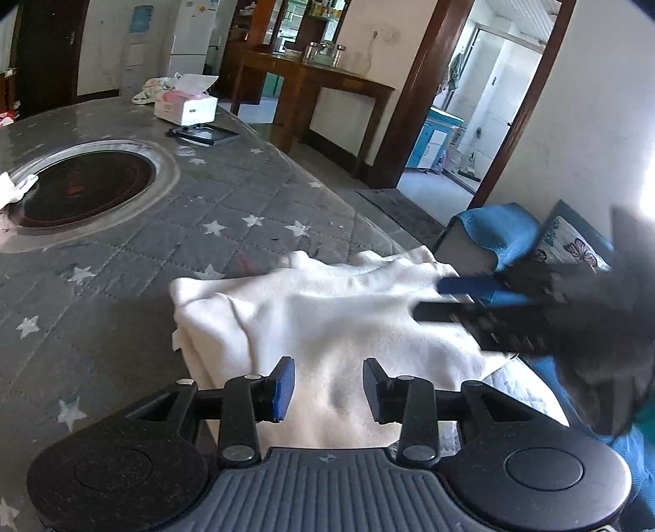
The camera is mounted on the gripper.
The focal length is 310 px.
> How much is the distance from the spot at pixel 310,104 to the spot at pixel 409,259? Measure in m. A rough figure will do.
2.63 metres
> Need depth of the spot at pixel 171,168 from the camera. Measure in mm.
385 millimetres
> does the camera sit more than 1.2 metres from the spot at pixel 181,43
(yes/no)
yes
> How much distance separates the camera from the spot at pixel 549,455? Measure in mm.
46 millimetres
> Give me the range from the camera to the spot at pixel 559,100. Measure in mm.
1107 millimetres
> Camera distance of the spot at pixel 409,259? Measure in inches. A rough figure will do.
13 inches
